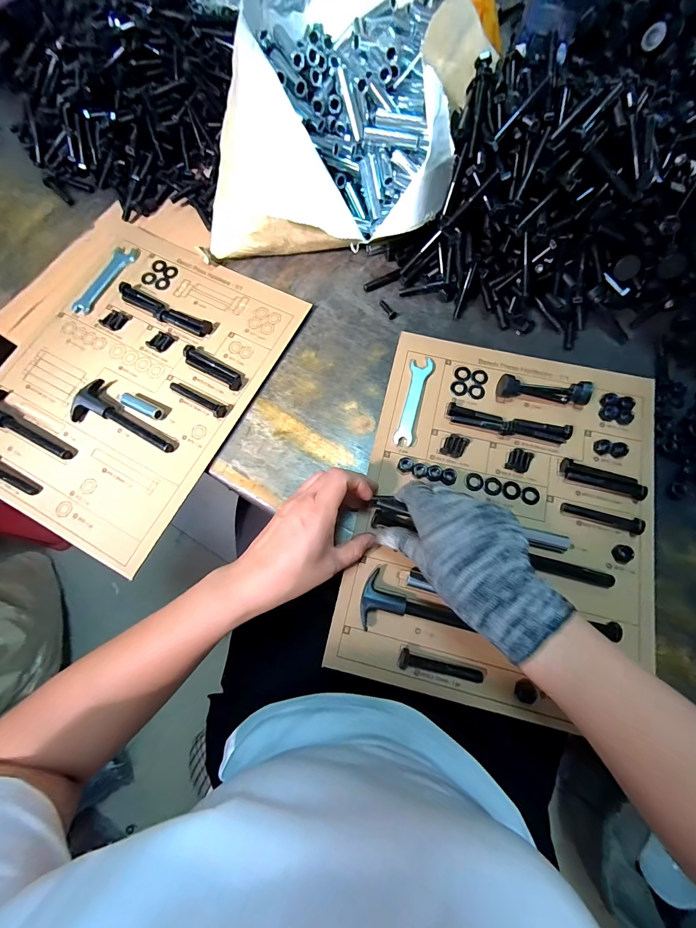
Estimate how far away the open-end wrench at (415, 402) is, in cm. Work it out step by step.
Edges: (427, 357), (407, 447)
Physical size parallel to the image plane ≈ 10.7 cm
Size in pixels = √((427 − 407)² + (447 − 357)²) = 92 px
Focal length ≈ 350 px
Depth = focal length × physical size ÷ size in pixels = 350 × 10.7 ÷ 92 = 40.7 cm
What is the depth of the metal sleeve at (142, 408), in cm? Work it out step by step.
Edges: (119, 396), (165, 416)
Physical size parallel to the image plane ≈ 5.8 cm
Size in pixels = √((165 − 119)² + (416 − 396)²) = 50 px
Depth = focal length × physical size ÷ size in pixels = 350 × 5.8 ÷ 50 = 40.6 cm
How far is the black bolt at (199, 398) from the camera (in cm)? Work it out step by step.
Edges: (169, 386), (227, 414)
Physical size parallel to the image plane ≈ 7.4 cm
Size in pixels = √((227 − 169)² + (414 − 386)²) = 64 px
Depth = focal length × physical size ÷ size in pixels = 350 × 7.4 ÷ 64 = 40.5 cm
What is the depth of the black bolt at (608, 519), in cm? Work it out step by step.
Edges: (560, 510), (644, 529)
Physical size parallel to the image plane ≈ 8.8 cm
Size in pixels = √((644 − 560)² + (529 − 510)²) = 86 px
Depth = focal length × physical size ÷ size in pixels = 350 × 8.8 ÷ 86 = 35.8 cm
